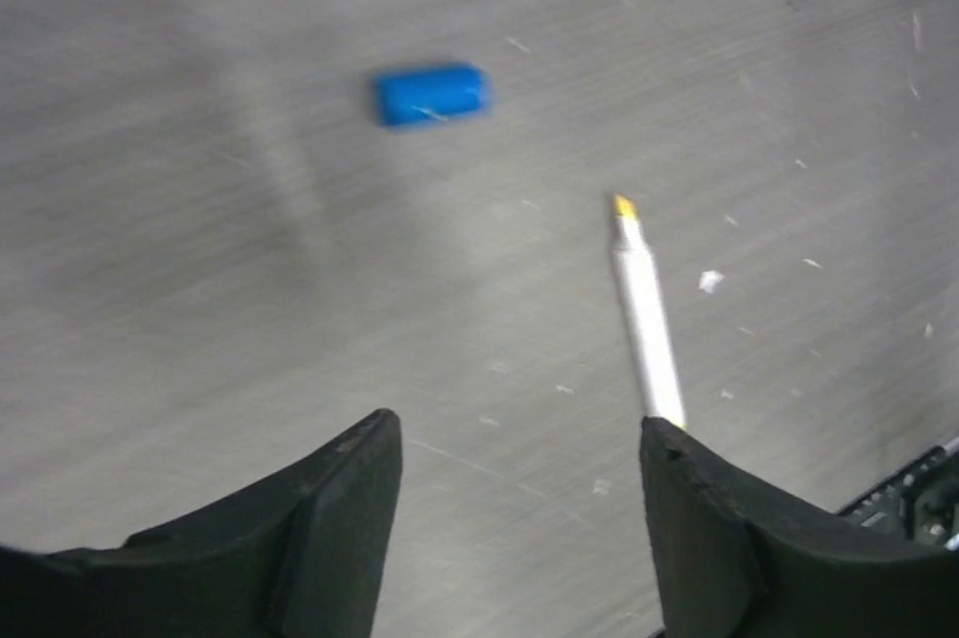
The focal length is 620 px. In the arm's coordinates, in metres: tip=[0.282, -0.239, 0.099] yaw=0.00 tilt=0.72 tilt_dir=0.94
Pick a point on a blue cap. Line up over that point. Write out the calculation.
Blue cap: at (431, 93)
Going straight down, the gripper lands at: (413, 333)
Gap right in the image: about 0.004 m
Gap up in the image: about 0.078 m
Image right, in the arm's axes = (cos(yaw), sin(yaw)) = (cos(0.00), sin(0.00)) = (1.000, 0.000)
Image up, in the arm's axes = (-sin(yaw), cos(yaw)) = (0.000, 1.000)
Move = gap right * image right + gap up * image up = 0.004 * (1.000, 0.000) + 0.078 * (0.000, 1.000) = (0.004, 0.078) m
New position = tip + move = (0.282, -0.239) + (0.004, 0.078) = (0.286, -0.161) m
Distance to move = sqrt(0.004^2 + 0.078^2) = 0.078 m
Lined up already (within 0.02 m)? 0.078 >= 0.02, so no
